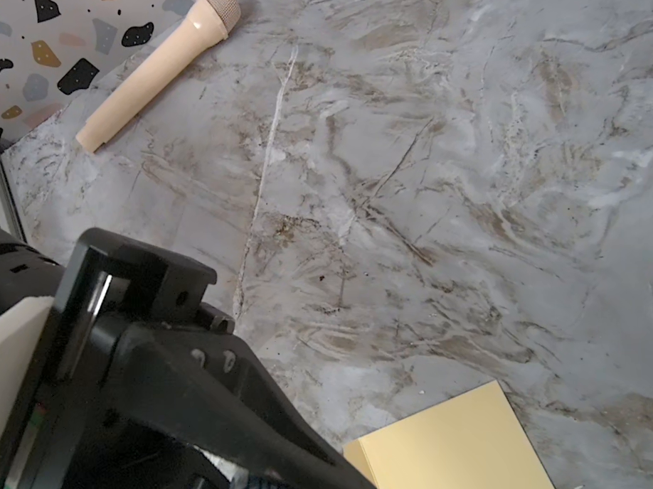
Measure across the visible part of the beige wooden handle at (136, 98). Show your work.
Physical size: about 20.7 cm
Edges: (88, 151), (216, 12)
Apparent size = sqrt((216 - 88)^2 + (151 - 12)^2) = 189 px
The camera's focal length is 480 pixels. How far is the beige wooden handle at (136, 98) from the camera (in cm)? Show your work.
Depth = focal length * physical size / apparent size = 480 * 20.7 / 189 = 52.6 cm
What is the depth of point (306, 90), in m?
0.505
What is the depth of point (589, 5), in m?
0.442
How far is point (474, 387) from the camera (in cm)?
35.9
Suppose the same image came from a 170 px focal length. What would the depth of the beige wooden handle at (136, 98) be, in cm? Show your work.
Depth = focal length * physical size / apparent size = 170 * 20.7 / 189 = 18.6 cm
